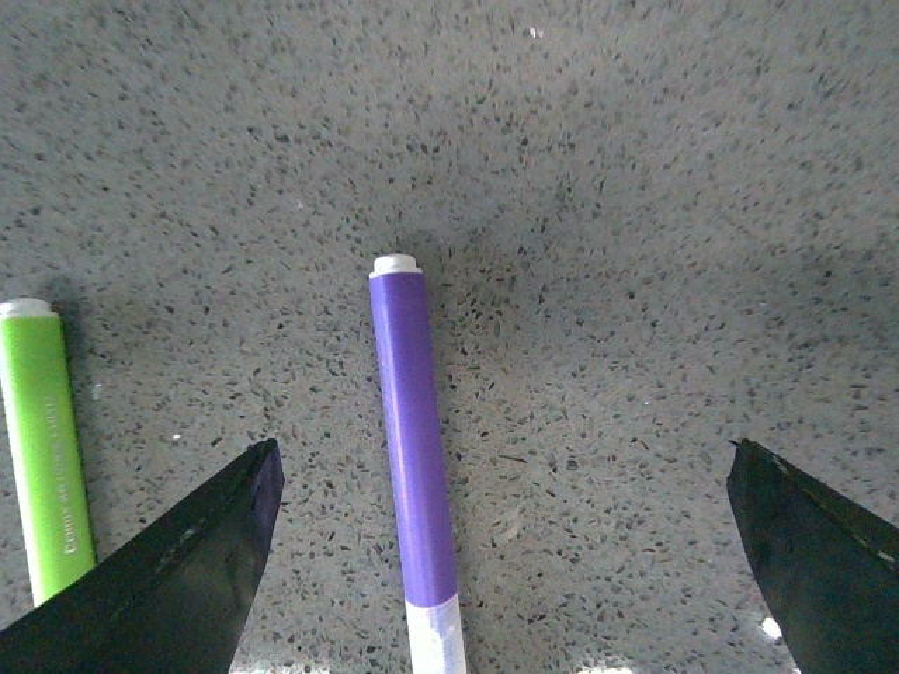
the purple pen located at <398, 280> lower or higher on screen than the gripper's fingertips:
Higher.
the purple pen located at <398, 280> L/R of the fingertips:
Left.
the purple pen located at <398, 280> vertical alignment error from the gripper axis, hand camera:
0.008 meters up.
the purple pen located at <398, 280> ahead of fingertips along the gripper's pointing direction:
0.063 meters.
